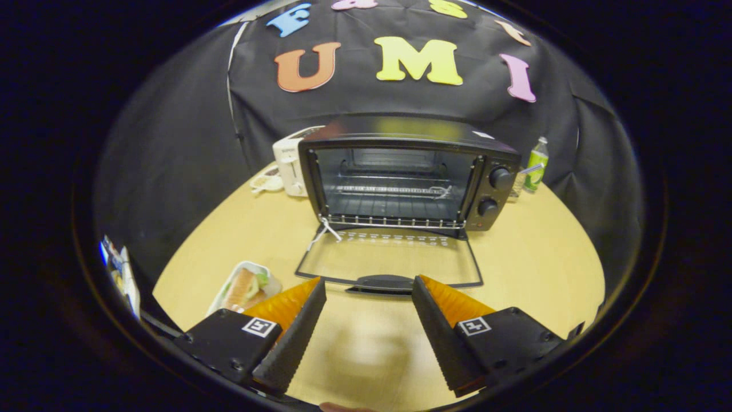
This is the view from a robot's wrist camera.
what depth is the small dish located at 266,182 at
50.0cm or so.

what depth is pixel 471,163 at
22.7cm or so.

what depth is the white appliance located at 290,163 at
36.8cm or so.

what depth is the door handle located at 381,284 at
23.0cm or so.

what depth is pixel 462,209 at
27.2cm or so.

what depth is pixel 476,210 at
26.5cm or so.

